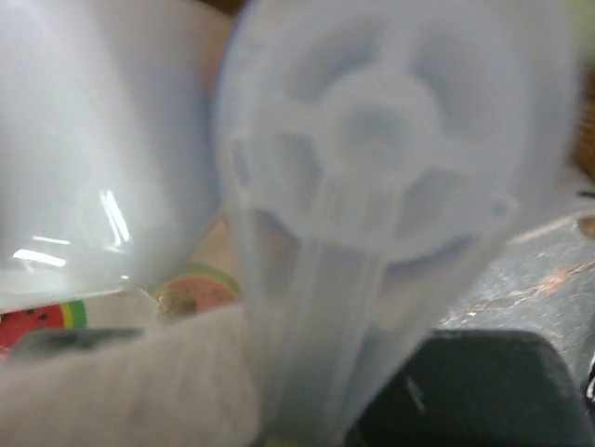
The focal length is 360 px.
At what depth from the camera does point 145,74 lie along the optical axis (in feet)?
0.634

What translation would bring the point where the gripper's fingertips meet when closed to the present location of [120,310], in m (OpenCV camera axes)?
(-0.129, 0.047, 0.118)

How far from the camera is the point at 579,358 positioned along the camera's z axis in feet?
0.780

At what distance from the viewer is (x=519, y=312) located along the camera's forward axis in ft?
0.752

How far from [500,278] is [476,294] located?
0.057 feet

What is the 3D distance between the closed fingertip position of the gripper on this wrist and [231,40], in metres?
0.122

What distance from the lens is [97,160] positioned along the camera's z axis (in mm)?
216

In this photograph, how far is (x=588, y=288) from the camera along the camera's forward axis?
217 mm

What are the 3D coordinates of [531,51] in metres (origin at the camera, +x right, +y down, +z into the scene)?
(0.116, -0.085, 0.177)

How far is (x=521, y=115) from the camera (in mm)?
191

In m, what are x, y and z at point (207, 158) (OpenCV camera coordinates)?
(-0.052, -0.039, 0.212)

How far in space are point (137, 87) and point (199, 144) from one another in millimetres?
44

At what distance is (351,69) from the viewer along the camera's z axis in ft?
0.628

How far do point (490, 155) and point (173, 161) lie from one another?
0.592ft

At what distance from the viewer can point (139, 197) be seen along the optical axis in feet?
0.730

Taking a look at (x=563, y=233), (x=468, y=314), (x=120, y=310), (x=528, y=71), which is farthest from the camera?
(x=120, y=310)

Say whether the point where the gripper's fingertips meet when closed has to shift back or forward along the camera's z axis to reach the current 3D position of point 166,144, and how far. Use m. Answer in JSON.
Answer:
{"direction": "forward", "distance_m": 0.059}

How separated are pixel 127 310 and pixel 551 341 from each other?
29.4 centimetres

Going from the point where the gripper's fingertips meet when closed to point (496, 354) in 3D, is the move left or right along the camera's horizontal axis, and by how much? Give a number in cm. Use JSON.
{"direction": "right", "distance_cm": 2.0}

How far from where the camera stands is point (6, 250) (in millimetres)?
255

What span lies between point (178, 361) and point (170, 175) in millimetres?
199

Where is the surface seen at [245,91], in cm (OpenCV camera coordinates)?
(-2.8, -7.2, 19.6)

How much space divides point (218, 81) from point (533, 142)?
0.568 feet

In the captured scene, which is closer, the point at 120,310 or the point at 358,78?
the point at 358,78

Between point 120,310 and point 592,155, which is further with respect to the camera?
point 120,310

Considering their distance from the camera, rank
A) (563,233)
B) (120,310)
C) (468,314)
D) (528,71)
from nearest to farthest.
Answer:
(528,71)
(563,233)
(468,314)
(120,310)
